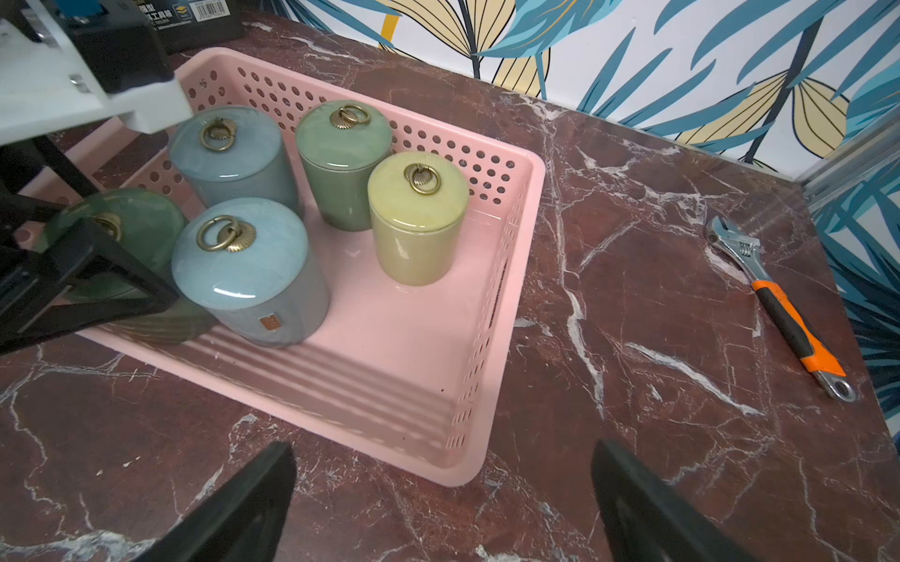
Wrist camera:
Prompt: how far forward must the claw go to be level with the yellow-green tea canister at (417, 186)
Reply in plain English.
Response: The fingertips would draw even with the yellow-green tea canister at (417, 186) after a forward move of 0.172 metres.

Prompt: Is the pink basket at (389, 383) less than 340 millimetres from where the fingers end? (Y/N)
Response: Y

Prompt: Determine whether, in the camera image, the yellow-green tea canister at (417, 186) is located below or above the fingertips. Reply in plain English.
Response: The yellow-green tea canister at (417, 186) appears above the fingertips in the camera image.

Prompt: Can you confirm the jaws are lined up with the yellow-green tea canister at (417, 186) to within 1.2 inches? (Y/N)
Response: N

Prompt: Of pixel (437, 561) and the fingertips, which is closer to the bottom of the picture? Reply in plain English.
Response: Pixel (437, 561) is nearer the bottom of the picture than the fingertips.

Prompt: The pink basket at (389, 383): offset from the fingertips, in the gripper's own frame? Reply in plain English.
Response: The hand-frame displacement from the fingertips to the pink basket at (389, 383) is 0.045 metres left, 0.102 metres down and 0.134 metres forward.

